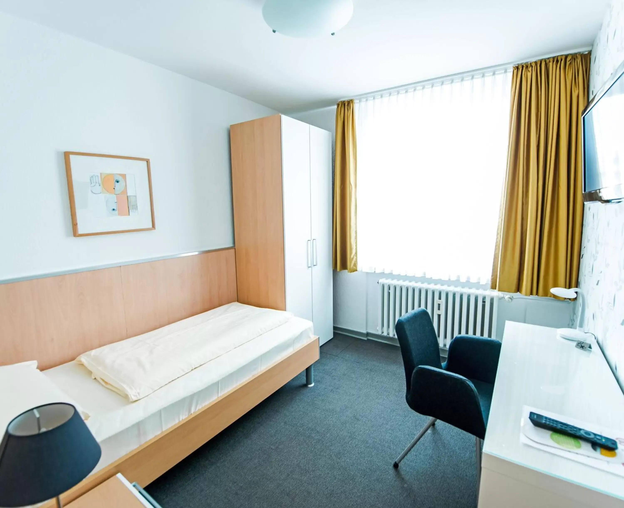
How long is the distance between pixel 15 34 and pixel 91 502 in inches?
95.3

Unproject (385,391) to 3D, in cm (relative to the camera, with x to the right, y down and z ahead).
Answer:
(61, 114, 269)

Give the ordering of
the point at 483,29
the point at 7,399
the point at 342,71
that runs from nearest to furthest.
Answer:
the point at 7,399
the point at 483,29
the point at 342,71

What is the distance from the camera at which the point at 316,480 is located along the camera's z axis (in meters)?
1.84

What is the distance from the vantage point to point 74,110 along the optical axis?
6.91 feet

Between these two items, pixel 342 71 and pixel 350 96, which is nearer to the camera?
pixel 342 71

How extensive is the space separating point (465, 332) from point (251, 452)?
2.11m

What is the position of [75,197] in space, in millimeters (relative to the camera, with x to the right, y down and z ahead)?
(-1554, -368, 2129)

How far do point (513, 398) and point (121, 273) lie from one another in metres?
2.52

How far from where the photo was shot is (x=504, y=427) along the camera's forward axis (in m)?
1.15

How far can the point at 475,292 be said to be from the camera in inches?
115

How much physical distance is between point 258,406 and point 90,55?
8.99 feet

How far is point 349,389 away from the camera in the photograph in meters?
2.72

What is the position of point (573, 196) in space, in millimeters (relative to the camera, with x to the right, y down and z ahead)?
(1945, -427, 2410)

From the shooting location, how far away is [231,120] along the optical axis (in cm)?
319

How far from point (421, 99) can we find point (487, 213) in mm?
1220

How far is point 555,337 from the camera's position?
1.90m

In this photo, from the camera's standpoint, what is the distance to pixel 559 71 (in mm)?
2385

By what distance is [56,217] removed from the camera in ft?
6.78

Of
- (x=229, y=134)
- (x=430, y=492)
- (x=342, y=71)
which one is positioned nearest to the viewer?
(x=430, y=492)

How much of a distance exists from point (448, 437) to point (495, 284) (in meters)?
1.33

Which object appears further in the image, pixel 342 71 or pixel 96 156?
pixel 342 71

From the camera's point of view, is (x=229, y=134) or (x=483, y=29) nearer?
(x=483, y=29)
